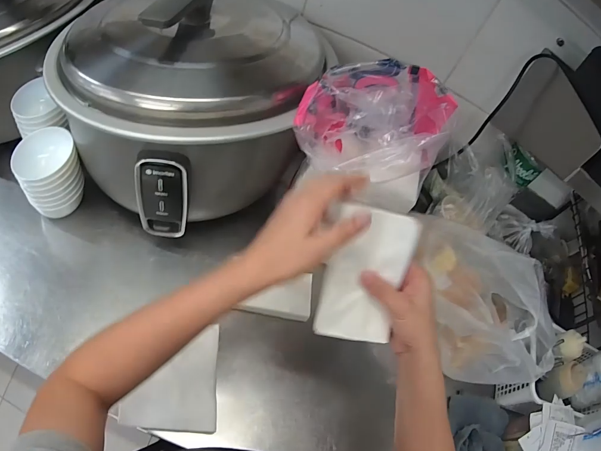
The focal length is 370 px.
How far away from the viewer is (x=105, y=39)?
381mm

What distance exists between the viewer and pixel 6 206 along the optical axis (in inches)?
20.17

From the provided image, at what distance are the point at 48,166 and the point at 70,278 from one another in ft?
0.604

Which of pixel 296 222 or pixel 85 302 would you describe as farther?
pixel 85 302

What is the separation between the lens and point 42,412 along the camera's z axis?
0.216 m

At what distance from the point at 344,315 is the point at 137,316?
0.202m

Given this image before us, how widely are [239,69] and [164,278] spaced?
333 millimetres

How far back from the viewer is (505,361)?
47.9cm

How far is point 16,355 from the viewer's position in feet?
1.279

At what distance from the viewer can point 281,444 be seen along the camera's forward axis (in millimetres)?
448

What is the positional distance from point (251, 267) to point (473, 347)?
1.333 ft

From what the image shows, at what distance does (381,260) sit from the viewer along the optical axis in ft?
1.166

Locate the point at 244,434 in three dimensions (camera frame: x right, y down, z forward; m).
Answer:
(-0.075, 0.289, 0.445)

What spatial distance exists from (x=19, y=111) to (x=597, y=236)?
1121mm

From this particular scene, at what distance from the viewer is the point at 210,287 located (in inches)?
11.89

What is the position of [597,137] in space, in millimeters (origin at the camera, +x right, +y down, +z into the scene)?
(369, -124, 335)

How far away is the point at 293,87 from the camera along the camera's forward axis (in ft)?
1.457

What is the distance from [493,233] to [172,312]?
0.699 m

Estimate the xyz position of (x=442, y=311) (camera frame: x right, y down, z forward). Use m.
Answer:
(0.217, 0.123, 0.516)
